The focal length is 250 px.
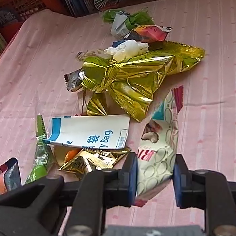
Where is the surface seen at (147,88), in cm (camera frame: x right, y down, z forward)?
(3.9, -3.9, 33.2)

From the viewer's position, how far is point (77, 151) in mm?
323

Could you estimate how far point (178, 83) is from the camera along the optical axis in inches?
13.70

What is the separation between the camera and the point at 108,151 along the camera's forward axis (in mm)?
312

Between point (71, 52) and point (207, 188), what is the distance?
0.464 m

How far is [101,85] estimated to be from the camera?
1.086 ft

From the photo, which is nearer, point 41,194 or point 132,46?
point 41,194

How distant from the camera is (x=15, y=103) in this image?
0.481 m

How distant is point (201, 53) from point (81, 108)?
19.6cm

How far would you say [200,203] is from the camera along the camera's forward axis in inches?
3.52

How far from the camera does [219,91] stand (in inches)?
12.47

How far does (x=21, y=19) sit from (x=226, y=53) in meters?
0.535

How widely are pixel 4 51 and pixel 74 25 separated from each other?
178mm

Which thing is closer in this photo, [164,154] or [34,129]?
[164,154]

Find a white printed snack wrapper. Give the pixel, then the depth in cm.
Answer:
(161, 150), 13.1 cm

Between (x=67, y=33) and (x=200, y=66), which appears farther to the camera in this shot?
(x=67, y=33)

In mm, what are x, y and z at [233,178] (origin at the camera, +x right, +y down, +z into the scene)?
(124, 68, 251)

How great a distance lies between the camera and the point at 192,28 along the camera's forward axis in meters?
0.404
